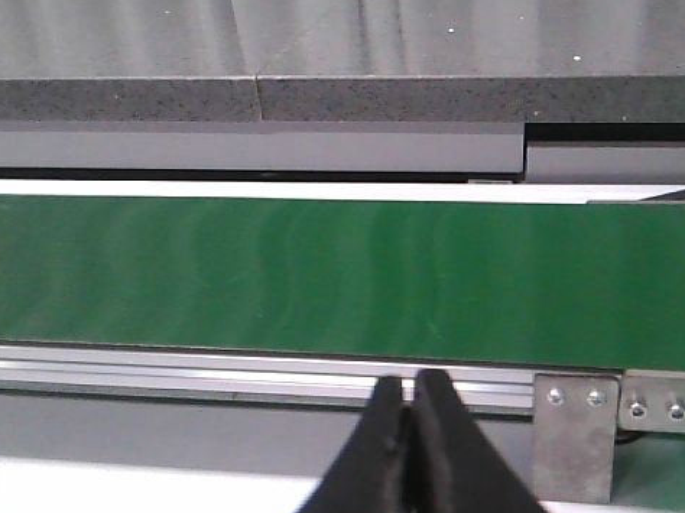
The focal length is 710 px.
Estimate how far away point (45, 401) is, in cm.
39.5
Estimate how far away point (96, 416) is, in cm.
38.2
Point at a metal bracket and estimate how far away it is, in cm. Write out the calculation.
Position in the image: (575, 408)
Endpoints: (533, 438), (613, 438)
Span in the image = 613 - 533 = 80 px
True span ~ 3.3 cm
Distance = focal length * true span / span in the image = 710 * 3.3 / 80 = 29.3 cm
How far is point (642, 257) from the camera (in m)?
0.364
